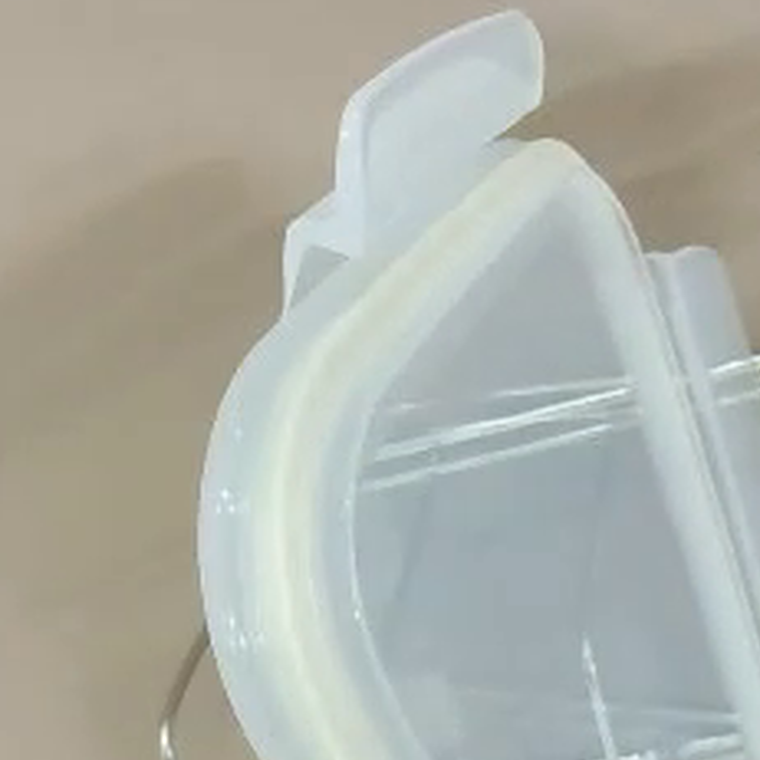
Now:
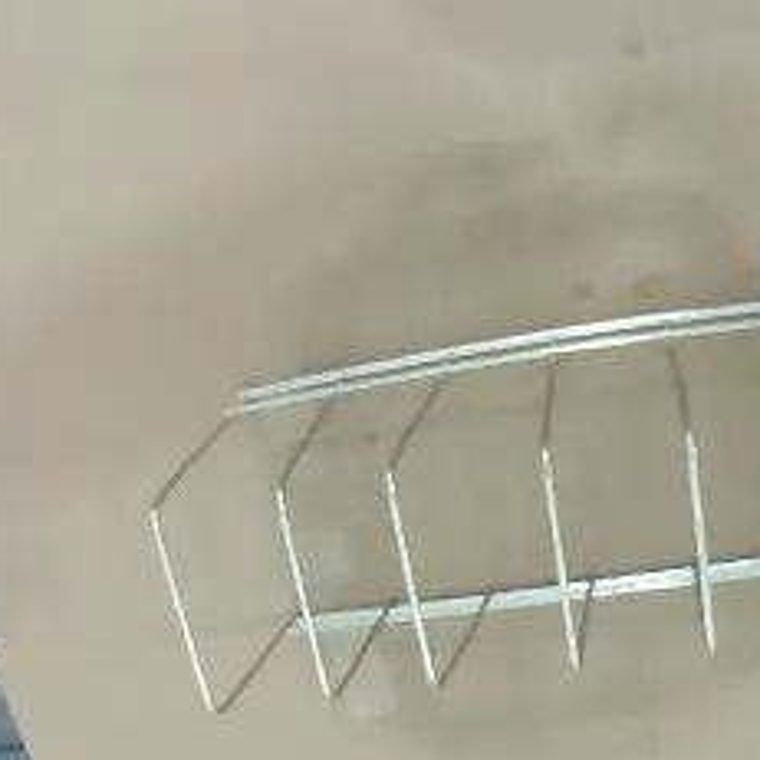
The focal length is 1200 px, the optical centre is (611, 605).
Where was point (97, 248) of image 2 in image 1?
[38, 283]
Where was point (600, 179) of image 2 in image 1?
out of view
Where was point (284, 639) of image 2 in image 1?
out of view
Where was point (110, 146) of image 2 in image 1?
[44, 126]
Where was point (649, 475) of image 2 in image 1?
out of view
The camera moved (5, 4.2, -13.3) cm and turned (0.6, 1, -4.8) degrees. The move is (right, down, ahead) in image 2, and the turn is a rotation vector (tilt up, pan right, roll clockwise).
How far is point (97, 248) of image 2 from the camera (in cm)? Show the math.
Same point in image 1: (38, 283)
Lens distortion: too large to triangulate
Estimated depth ≈ 37.5 cm
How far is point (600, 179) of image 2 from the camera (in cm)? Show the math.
Same point in image 1: out of view, so can't triangulate
Estimated depth ≈ 36.7 cm
